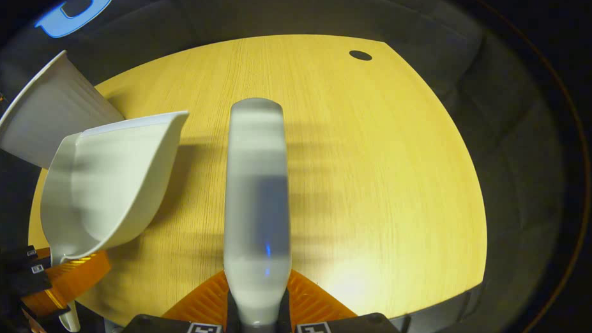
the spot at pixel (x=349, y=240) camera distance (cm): 22
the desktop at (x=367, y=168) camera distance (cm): 26
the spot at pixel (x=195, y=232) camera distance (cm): 21
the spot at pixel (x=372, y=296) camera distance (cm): 19
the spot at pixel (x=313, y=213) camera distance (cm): 23
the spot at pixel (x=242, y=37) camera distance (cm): 42
